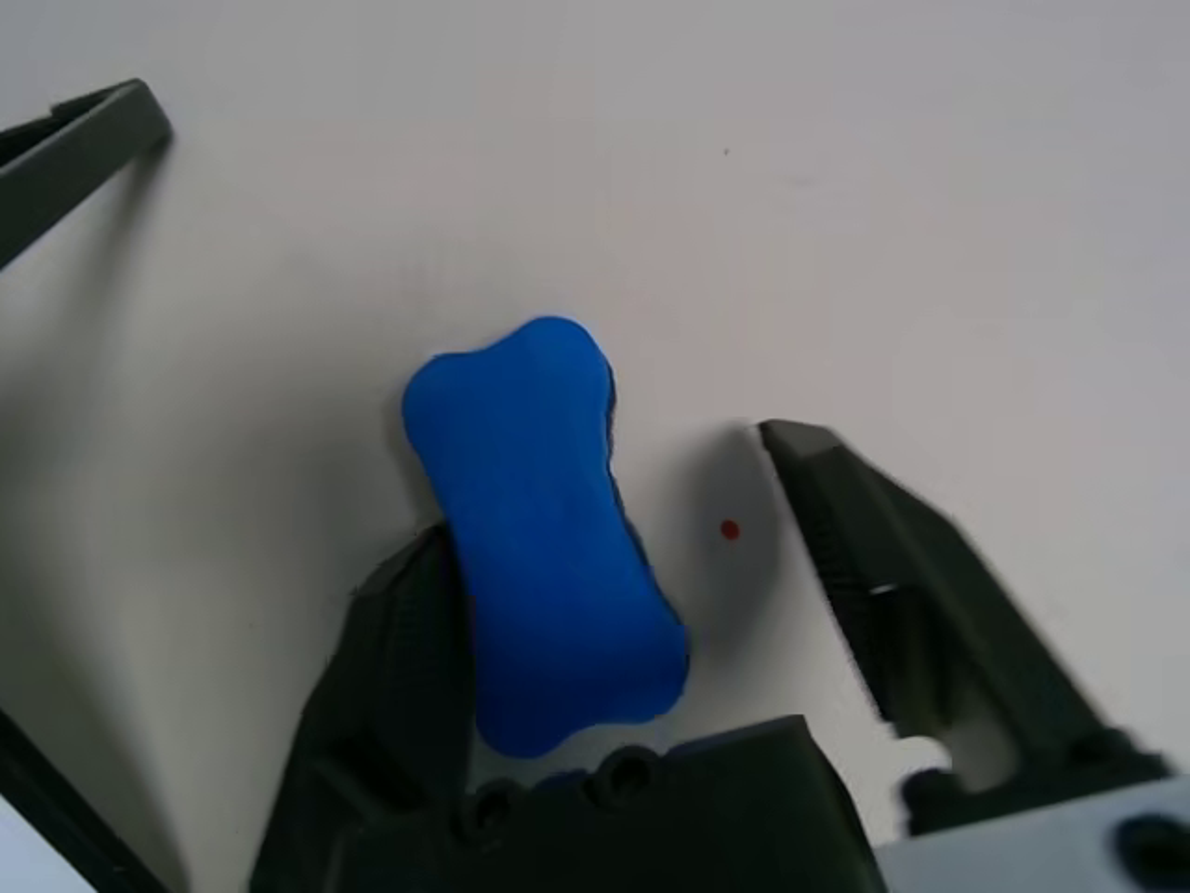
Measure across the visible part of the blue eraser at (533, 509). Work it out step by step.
Physical size ≈ 7.1 cm
Edge pixels: (487, 346), (594, 724)
Size in the image = √((594 − 487)² + (724 − 346)²) = 393 px
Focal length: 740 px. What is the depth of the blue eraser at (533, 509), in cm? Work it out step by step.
Depth = focal length × physical size ÷ size in the image = 740 × 7.1 ÷ 393 = 13.4 cm
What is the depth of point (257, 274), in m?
0.14
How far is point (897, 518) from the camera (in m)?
0.10
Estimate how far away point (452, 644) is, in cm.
12.5
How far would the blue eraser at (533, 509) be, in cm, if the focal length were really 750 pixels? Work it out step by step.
Depth = focal length × physical size ÷ size in the image = 750 × 7.1 ÷ 393 = 13.5 cm
